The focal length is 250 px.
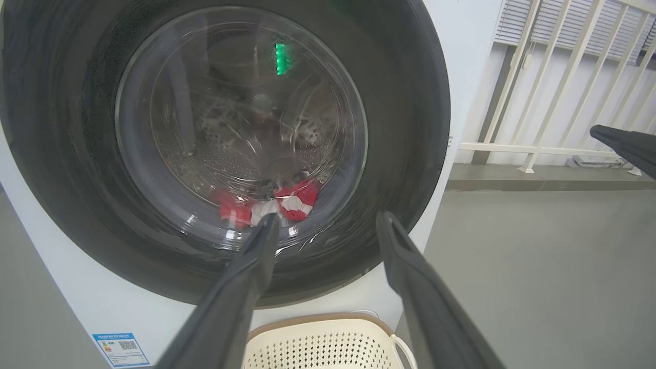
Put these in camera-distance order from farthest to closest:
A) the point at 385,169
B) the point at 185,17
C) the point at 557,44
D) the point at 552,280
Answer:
the point at 557,44
the point at 552,280
the point at 385,169
the point at 185,17

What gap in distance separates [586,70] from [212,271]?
1952 mm

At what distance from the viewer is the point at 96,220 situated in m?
0.288

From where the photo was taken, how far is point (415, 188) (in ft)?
1.098

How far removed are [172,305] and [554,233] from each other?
1385mm

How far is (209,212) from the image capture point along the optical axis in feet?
1.312

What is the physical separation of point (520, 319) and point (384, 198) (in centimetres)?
65.5

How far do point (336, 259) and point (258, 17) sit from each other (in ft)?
1.067

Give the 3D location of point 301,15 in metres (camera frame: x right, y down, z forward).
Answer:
(-0.026, -0.165, 0.243)

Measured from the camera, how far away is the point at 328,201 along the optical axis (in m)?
0.404

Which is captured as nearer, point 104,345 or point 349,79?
point 349,79

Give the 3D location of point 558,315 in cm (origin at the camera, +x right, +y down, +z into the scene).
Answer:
(66.0, 38.7, 67.3)

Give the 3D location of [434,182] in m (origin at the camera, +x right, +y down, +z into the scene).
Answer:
(0.140, 0.003, 0.324)

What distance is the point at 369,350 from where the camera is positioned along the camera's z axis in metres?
0.491

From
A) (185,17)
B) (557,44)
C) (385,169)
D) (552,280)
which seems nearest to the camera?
(185,17)

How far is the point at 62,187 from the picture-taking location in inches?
10.00

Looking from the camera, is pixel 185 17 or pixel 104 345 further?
pixel 104 345

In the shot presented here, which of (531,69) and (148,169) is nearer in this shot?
(148,169)

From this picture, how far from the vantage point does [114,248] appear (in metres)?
0.305

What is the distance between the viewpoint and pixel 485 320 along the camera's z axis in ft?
2.132

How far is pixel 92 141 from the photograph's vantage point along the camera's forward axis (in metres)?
0.266

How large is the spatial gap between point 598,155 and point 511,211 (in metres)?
1.010

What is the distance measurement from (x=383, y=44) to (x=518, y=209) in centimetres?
132.6
